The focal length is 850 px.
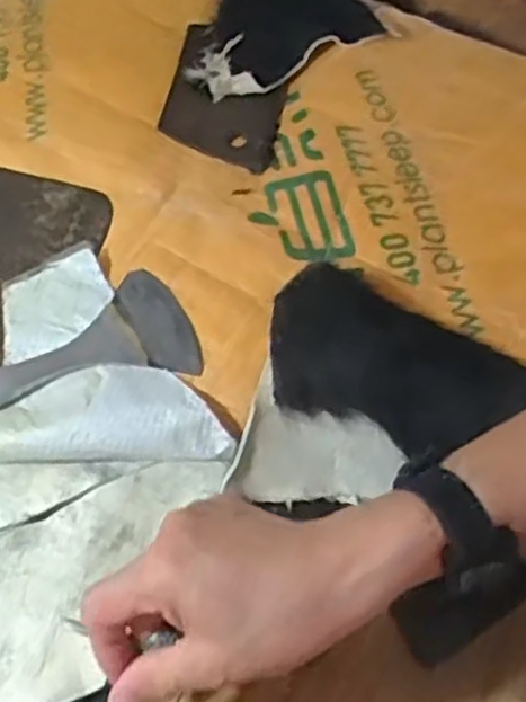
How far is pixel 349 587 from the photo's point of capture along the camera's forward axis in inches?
14.66

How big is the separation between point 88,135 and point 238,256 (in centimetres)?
16.4

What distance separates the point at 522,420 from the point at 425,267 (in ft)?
0.625

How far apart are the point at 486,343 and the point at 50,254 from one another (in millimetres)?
300

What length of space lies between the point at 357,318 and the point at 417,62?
0.285 m

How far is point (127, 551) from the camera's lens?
18.72 inches

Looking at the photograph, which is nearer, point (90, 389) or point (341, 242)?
point (90, 389)

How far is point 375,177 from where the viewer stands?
62.2 centimetres

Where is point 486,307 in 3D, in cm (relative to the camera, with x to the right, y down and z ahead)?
(15.0, -3.0, 56.9)

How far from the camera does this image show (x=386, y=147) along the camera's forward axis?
643 millimetres

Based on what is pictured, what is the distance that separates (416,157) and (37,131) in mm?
292

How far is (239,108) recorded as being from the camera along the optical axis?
66.7 centimetres

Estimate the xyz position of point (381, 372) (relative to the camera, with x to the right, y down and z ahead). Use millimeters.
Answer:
(72, 12, 517)

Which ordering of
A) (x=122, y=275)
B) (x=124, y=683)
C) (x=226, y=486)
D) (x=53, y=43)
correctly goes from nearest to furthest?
1. (x=124, y=683)
2. (x=226, y=486)
3. (x=122, y=275)
4. (x=53, y=43)

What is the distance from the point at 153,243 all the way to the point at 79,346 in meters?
0.094

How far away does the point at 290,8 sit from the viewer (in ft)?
2.370

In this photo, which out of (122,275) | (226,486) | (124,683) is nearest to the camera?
(124,683)

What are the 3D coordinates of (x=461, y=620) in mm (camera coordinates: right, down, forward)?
(99, 134, 436)

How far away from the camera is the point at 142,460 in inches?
19.76

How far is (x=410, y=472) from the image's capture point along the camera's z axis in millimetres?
413

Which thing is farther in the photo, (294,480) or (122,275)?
(122,275)

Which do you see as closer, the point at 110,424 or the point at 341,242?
the point at 110,424

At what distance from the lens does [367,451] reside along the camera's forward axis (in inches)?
19.98
